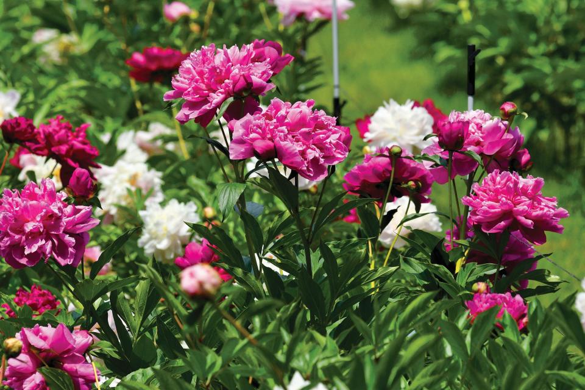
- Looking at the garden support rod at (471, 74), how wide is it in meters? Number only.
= 0.01
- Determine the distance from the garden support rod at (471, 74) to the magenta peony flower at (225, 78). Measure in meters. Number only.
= 0.40
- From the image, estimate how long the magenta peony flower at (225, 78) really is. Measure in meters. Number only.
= 0.15
